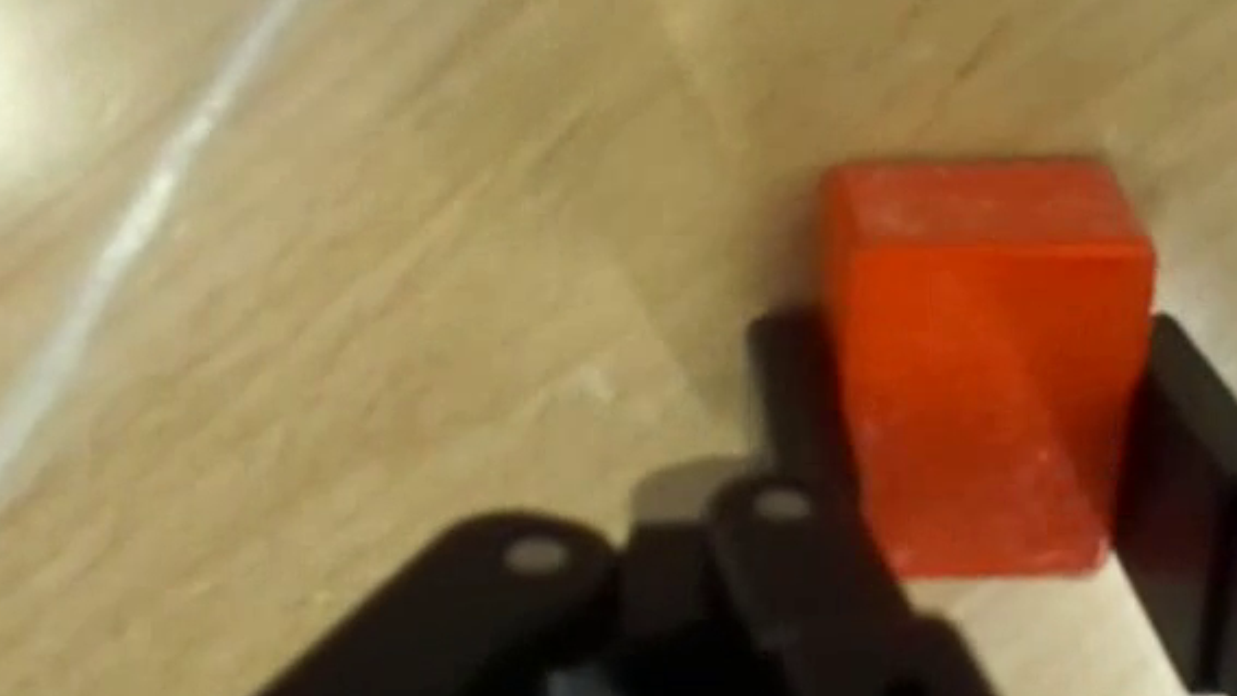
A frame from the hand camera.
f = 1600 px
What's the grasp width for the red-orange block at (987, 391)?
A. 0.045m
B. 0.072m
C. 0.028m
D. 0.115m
C
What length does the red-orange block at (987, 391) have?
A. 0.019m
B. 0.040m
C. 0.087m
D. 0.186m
B
